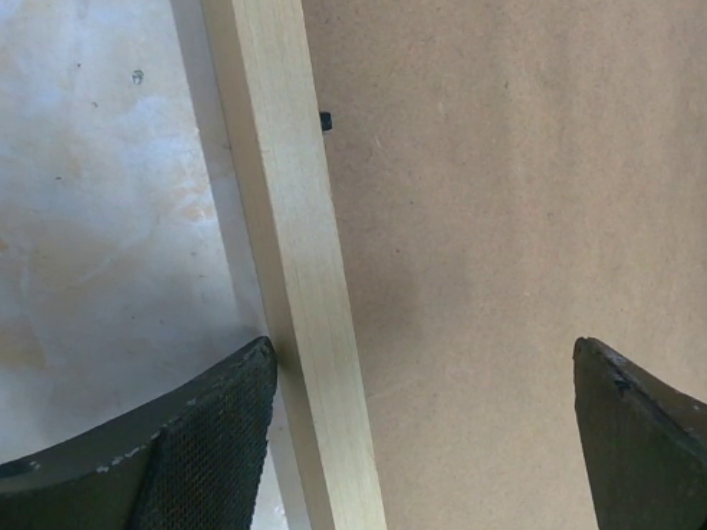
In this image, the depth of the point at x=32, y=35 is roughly 118 millimeters.
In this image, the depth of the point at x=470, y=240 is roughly 181 millimeters.
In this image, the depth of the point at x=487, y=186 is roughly 181 millimeters.
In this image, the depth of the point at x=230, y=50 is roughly 131 millimeters.
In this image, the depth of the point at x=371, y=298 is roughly 164 millimeters.
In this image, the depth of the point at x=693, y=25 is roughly 227 millimeters.
